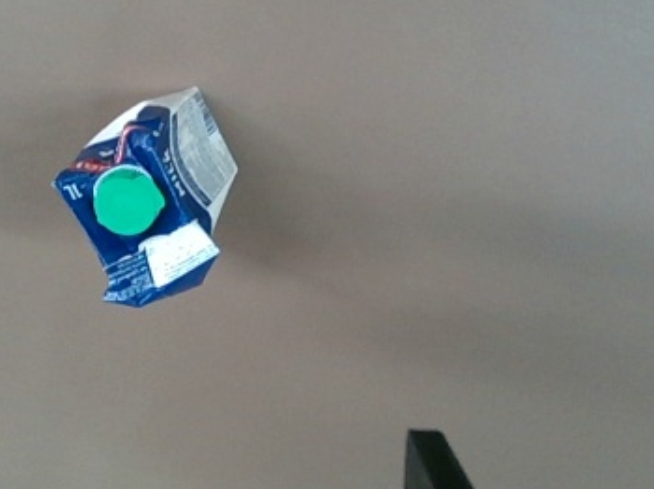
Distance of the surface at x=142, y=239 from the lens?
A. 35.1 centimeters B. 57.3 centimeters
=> A
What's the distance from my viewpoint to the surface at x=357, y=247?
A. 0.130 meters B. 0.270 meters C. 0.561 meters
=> C
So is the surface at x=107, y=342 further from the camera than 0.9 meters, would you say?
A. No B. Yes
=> A
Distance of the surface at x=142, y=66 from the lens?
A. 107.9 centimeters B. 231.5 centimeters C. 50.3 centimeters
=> C
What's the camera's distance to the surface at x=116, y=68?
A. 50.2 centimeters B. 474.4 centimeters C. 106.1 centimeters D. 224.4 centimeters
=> A
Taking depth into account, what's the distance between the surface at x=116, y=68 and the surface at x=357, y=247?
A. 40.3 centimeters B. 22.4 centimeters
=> B
